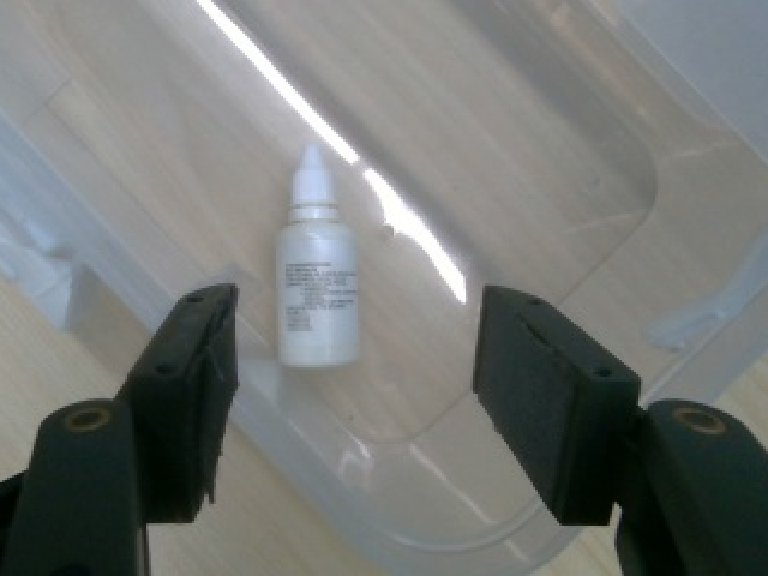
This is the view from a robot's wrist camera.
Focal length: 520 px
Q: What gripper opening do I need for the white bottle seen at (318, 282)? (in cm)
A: 2.9 cm
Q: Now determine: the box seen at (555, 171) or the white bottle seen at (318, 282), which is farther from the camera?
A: the box
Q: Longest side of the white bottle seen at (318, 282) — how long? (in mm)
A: 83 mm
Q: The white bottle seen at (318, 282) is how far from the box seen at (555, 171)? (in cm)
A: 11.8 cm
